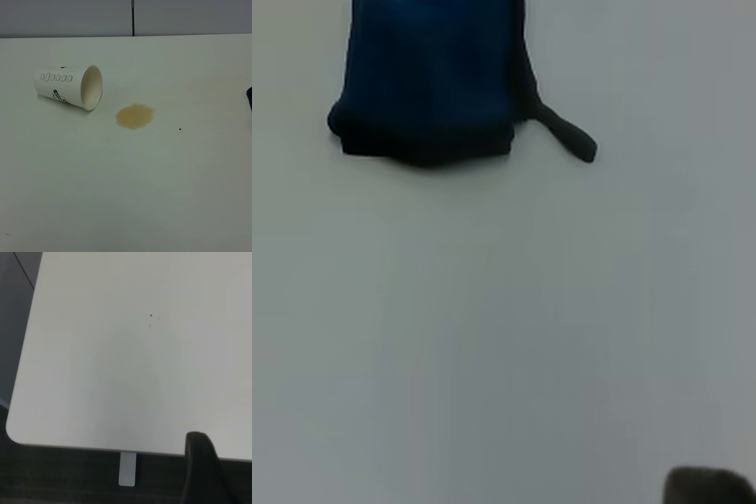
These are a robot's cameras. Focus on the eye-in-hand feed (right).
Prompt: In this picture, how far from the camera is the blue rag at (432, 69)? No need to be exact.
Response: The camera is 59 cm from the blue rag at (432, 69).

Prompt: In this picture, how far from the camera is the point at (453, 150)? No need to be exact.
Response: The camera is 57 cm from the point at (453, 150).

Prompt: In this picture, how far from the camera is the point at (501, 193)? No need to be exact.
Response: The camera is 57 cm from the point at (501, 193).

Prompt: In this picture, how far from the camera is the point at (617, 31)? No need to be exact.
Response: The camera is 63 cm from the point at (617, 31).

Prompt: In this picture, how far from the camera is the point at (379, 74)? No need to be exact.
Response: The camera is 59 cm from the point at (379, 74).

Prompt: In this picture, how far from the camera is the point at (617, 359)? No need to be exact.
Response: The camera is 53 cm from the point at (617, 359).

